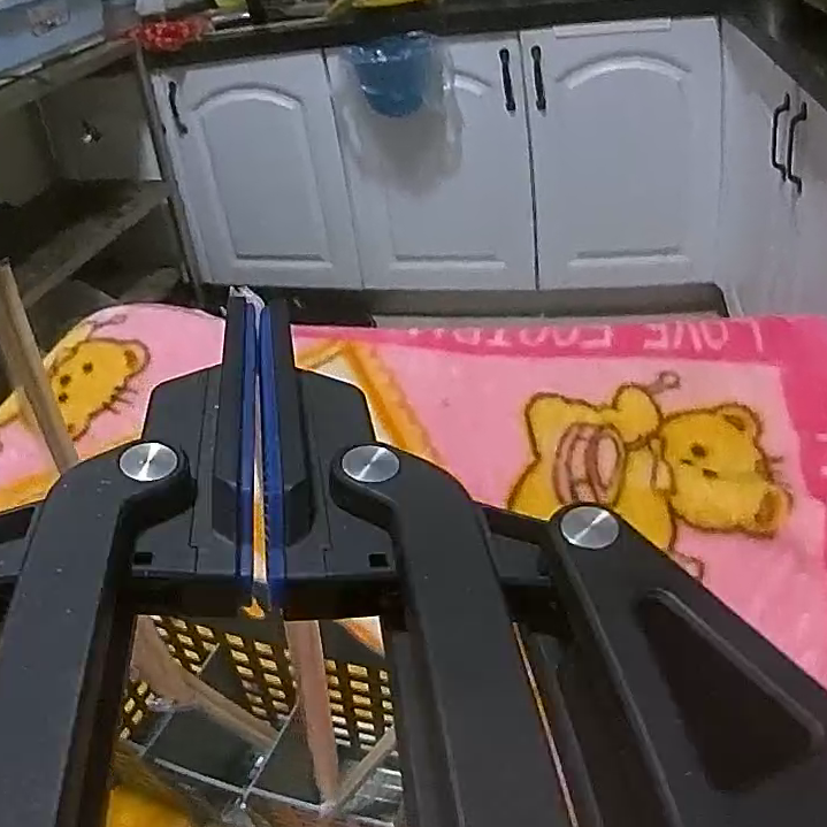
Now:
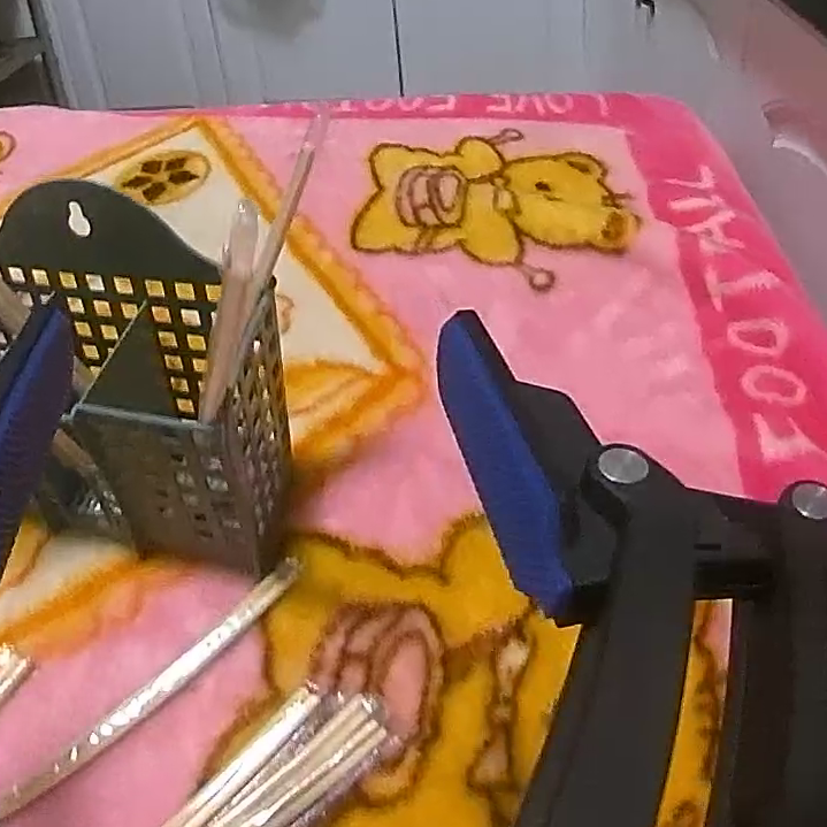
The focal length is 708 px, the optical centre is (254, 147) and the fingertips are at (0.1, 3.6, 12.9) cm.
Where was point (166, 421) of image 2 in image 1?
[308, 805]
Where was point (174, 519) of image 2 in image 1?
out of view
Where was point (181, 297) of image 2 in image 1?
[352, 674]
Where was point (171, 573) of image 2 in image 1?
out of view
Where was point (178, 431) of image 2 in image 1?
[321, 811]
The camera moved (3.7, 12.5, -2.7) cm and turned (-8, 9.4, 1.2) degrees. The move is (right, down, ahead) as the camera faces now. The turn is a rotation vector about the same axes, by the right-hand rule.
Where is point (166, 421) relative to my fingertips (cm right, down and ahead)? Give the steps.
In image 1: (308, 805)
Lens distortion: too large to triangulate
Depth ≈ 23.8 cm
Right of the camera ≈ -3.1 cm
Down from the camera ≈ 9.8 cm
From the fingertips = (right, down, depth) − fingertips = (-3.1, 9.8, 23.8) − (0.1, 3.6, 12.9) = (-3.2, 6.2, 10.9) cm
Would the fingertips close on that exact spot? no
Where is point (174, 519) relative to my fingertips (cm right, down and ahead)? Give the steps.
In image 1: out of view, so can't triangulate
Depth ≈ 27.2 cm
Right of the camera ≈ -3.4 cm
Down from the camera ≈ 16.0 cm
From the fingertips = (right, down, depth) − fingertips = (-3.4, 16.0, 27.2) − (0.1, 3.6, 12.9) = (-3.5, 12.4, 14.3) cm
Would the fingertips close on that exact spot? no
